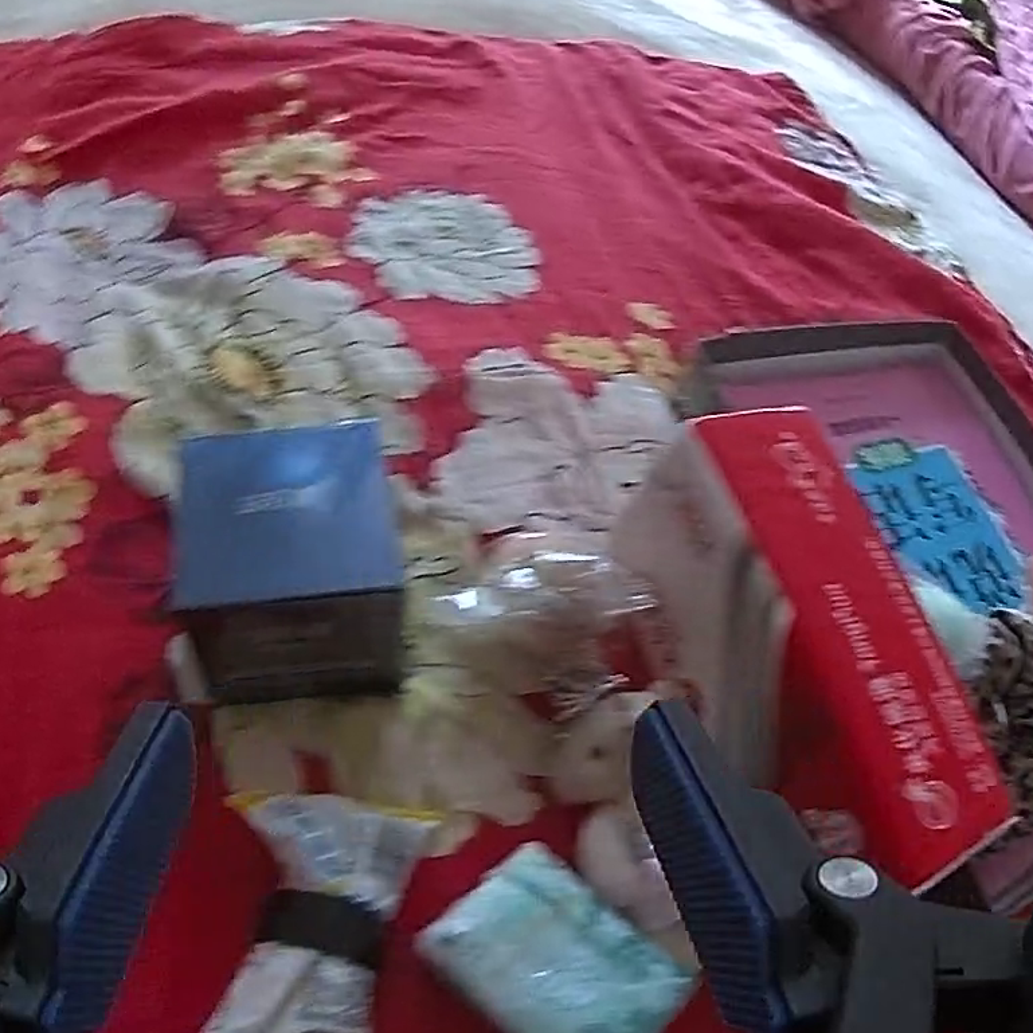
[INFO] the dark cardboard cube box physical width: 0.075 m
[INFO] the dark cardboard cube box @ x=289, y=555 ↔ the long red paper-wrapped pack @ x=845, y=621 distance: 0.182 m
